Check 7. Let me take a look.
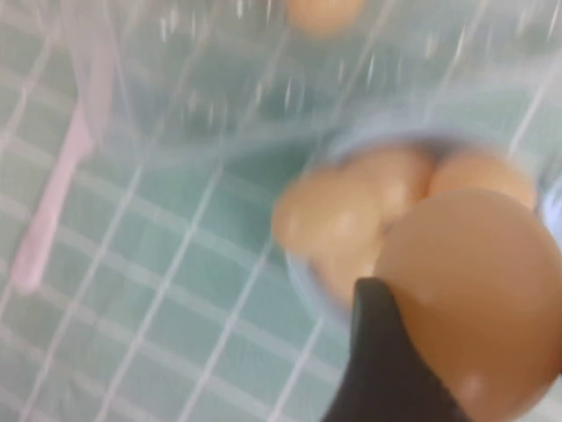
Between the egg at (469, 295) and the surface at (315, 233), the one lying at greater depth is the surface at (315, 233).
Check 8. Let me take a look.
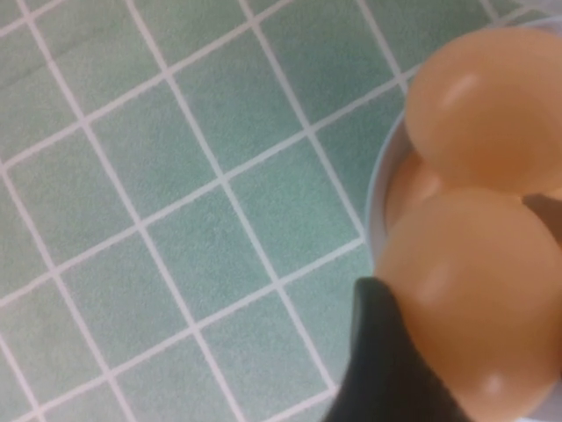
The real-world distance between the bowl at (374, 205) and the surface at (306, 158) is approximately 5 cm.
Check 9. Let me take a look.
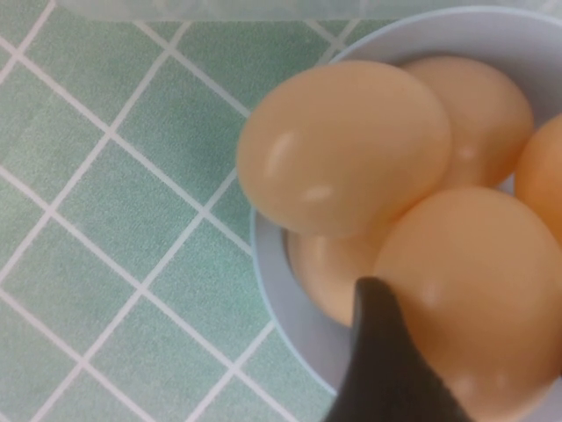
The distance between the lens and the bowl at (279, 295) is 16 cm.
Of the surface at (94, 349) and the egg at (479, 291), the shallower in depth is the egg at (479, 291).
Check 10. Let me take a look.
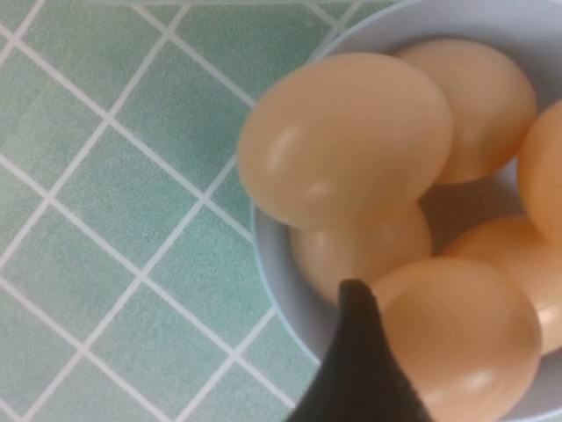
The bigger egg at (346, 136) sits 12 cm from the camera.
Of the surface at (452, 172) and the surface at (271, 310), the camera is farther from the surface at (271, 310).
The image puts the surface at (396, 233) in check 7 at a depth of 13 cm.
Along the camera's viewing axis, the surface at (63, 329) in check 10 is 22 cm out.
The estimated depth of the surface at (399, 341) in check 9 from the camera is 9 cm.
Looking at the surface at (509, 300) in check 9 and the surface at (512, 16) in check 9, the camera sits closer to the surface at (509, 300) in check 9.
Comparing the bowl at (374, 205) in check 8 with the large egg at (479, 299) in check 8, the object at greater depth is the bowl.
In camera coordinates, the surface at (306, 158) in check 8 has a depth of 21 cm.
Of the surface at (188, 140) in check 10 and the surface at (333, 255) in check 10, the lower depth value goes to the surface at (333, 255) in check 10.
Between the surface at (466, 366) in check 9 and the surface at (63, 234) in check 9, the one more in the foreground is the surface at (466, 366) in check 9.
